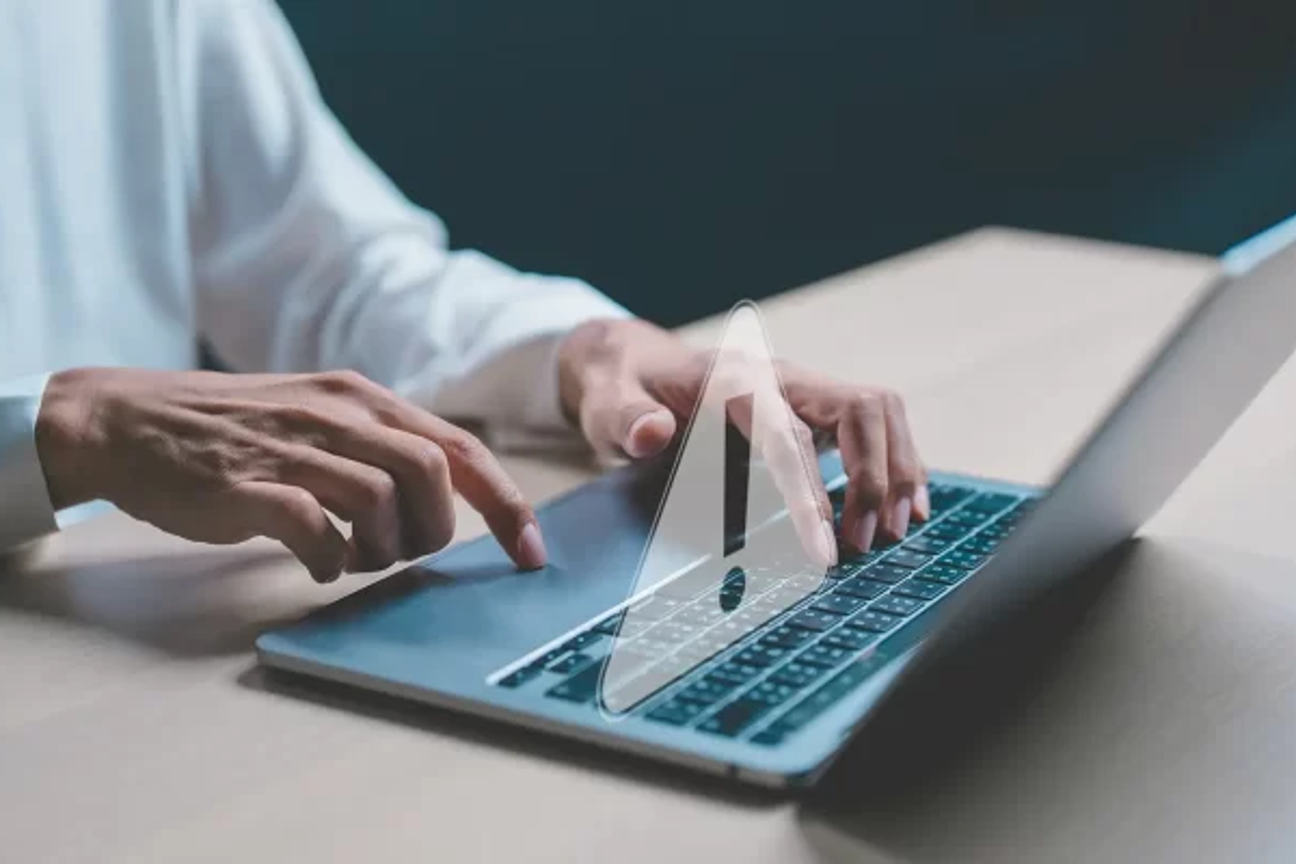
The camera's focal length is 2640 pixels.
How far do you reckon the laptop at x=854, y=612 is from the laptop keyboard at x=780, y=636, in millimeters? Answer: 36 millimetres.
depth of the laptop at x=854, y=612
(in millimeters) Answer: 875 millimetres.
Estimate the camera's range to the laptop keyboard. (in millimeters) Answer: 850 millimetres.
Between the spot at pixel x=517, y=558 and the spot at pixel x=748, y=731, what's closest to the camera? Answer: The spot at pixel x=748, y=731.
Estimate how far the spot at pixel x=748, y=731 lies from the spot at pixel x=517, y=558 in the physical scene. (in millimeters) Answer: 174 millimetres.
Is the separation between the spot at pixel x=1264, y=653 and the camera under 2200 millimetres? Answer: Yes.
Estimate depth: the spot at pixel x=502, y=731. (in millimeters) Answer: 819 millimetres.
